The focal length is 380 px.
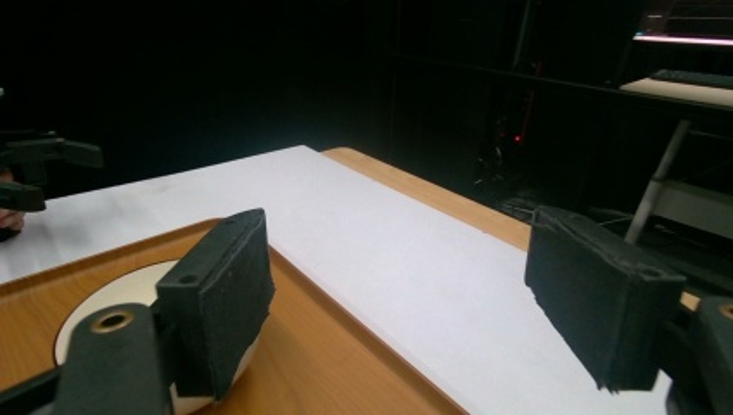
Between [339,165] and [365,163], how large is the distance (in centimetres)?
7.2

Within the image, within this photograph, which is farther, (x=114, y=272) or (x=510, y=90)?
(x=510, y=90)

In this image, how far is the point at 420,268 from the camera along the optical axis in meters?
0.399

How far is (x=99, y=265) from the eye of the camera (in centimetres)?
37.2

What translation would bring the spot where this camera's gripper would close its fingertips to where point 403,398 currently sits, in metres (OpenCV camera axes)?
(0.017, 0.127, 0.148)

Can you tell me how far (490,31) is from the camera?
142.9cm

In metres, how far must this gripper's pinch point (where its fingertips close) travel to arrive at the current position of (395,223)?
0.368

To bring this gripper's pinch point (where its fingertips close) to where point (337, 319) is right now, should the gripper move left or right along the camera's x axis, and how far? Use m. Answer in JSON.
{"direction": "left", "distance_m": 0.033}

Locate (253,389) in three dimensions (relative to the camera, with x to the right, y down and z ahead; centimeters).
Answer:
(-7.9, 12.8, 26.1)

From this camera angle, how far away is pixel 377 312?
340mm

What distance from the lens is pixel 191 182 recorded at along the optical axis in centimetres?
55.8

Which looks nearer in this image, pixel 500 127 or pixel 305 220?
pixel 305 220

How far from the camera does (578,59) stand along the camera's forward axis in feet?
5.280

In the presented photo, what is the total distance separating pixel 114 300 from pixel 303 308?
5.62 inches

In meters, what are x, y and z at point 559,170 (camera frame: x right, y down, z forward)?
(0.902, -0.172, 1.746)

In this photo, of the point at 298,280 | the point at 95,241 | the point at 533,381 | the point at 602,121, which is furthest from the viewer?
the point at 602,121

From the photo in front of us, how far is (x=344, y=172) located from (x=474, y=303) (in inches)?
13.22

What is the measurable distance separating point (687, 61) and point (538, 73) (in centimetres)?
67.1

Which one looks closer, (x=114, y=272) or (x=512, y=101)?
(x=114, y=272)

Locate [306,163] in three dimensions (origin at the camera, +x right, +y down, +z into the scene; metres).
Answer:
(-0.102, -0.076, 0.649)

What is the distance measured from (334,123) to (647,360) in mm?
1347

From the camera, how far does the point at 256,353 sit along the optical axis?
289 mm

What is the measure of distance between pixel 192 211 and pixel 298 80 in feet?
2.665

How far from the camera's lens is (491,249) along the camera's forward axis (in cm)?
43.4

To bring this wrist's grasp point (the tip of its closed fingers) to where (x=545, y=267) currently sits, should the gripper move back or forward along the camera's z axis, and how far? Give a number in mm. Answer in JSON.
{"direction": "back", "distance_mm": 25}

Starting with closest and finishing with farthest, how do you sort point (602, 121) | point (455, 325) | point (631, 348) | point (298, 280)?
1. point (631, 348)
2. point (455, 325)
3. point (298, 280)
4. point (602, 121)

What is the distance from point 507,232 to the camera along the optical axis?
498 mm
